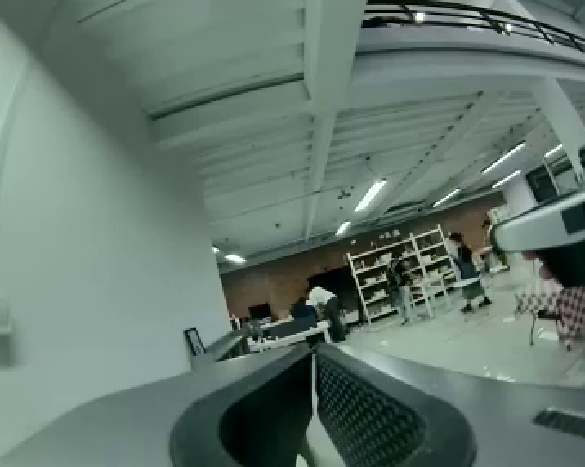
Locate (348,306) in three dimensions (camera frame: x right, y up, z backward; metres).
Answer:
(1.194, -1.568, -5.070)

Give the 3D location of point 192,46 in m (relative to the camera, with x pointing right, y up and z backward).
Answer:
(-0.568, 1.024, -1.120)

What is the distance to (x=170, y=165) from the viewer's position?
176.2 cm

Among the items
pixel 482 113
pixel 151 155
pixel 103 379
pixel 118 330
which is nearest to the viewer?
pixel 103 379

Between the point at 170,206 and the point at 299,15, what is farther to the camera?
the point at 170,206

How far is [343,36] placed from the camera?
1.078 meters

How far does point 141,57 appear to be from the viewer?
107.3cm

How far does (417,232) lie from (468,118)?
9.267ft

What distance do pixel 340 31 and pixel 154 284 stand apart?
5.275 feet

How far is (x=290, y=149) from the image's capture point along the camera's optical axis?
250.6 cm

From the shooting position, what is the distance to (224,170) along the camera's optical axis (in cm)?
254.7

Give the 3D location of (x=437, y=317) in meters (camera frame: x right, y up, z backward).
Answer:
(2.971, -1.767, -4.469)

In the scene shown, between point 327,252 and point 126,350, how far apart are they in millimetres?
4588

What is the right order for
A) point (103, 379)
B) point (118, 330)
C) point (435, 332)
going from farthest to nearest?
point (435, 332)
point (118, 330)
point (103, 379)

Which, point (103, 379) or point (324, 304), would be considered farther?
point (324, 304)

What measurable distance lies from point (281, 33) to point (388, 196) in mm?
3786

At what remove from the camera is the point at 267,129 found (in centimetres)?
209.2

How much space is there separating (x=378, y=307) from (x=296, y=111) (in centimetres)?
465.7

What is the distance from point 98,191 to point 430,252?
18.481ft

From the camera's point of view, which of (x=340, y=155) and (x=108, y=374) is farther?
(x=340, y=155)

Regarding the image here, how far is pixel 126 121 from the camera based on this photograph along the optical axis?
1.184m

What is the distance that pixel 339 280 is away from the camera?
512.6 cm

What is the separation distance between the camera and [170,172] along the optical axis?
68.70 inches
